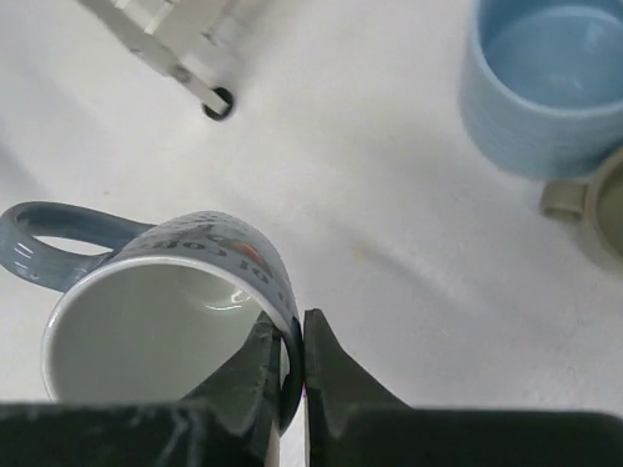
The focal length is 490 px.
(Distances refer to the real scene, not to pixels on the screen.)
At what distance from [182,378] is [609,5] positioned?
0.278 meters

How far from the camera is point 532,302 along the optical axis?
10.74 inches

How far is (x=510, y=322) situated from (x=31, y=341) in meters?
0.363

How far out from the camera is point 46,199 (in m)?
0.402

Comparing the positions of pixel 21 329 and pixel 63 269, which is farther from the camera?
pixel 21 329

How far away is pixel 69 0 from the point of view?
1.398ft

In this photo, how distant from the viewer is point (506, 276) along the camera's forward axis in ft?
0.917

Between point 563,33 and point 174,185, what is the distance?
0.883 feet

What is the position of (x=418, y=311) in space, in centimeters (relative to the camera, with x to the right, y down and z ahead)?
(6.5, 4.7, 29.2)

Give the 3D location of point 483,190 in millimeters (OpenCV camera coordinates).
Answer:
(102, -25, 291)

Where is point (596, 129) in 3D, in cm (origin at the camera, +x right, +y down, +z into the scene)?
(12.1, -4.4, 21.0)

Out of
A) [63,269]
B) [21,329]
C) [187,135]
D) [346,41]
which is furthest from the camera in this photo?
[21,329]

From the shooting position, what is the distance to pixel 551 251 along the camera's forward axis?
0.274 metres

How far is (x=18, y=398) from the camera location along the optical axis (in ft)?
1.261

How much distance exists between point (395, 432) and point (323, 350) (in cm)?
7.3

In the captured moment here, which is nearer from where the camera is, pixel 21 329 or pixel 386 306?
pixel 386 306

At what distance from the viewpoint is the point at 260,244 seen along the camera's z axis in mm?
152

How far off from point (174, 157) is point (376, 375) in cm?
21.5

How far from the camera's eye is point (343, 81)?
33.0cm

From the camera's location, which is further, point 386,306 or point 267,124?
point 267,124

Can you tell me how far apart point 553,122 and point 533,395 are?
0.486 feet

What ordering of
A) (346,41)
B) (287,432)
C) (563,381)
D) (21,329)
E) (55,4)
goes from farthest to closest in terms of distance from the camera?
1. (55,4)
2. (21,329)
3. (346,41)
4. (287,432)
5. (563,381)

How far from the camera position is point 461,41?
1.013 ft
